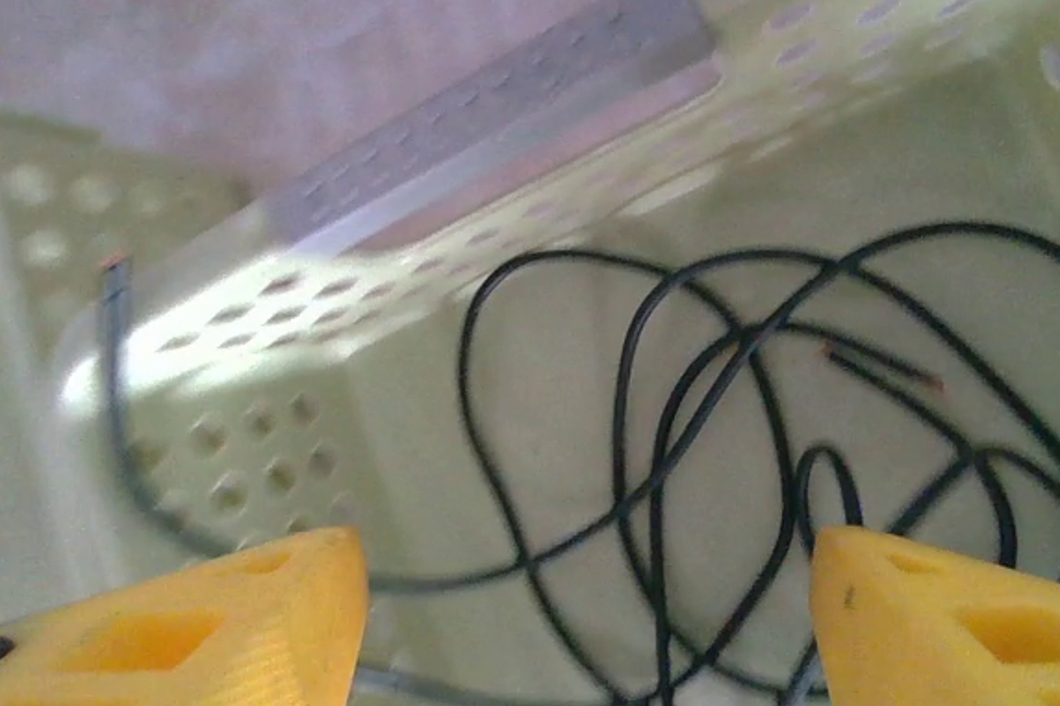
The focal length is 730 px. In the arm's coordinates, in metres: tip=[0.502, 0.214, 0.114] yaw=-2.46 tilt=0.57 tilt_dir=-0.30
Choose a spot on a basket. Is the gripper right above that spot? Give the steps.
Basket: pixel (936, 39)
Going straight down, the gripper lands at: (712, 433)
Gap right in the image ≈ 0.050 m
Gap up in the image ≈ 0.086 m
Image right, in the arm's axes = (cos(yaw), sin(yaw)) = (cos(-2.46), sin(-2.46)) = (-0.777, -0.630)
Image up, in the arm's axes = (-sin(yaw), cos(yaw)) = (0.630, -0.777)
Move = gap right · image right + gap up · image up = 0.050 · (-0.777, -0.630) + 0.086 · (0.630, -0.777) = (0.015, -0.098) m
New position = tip + move = (0.502, 0.214) + (0.015, -0.098) = (0.517, 0.116) m
Length of the move = √(0.015² + (-0.098)²) = 0.099 m
Lined up (within 0.02 m)? 0.099 ≥ 0.02, so no
